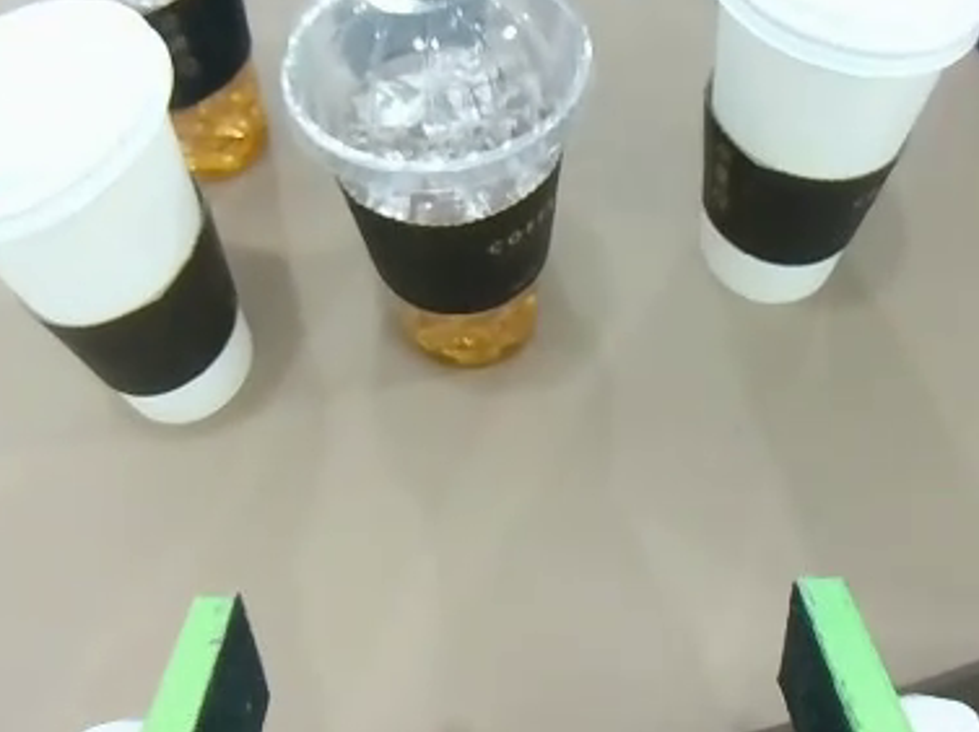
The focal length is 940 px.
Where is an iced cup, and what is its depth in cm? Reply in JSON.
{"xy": [440, 55], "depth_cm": 23.5}
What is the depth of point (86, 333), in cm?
27.8
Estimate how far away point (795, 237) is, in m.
0.352
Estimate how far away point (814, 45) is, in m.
0.260
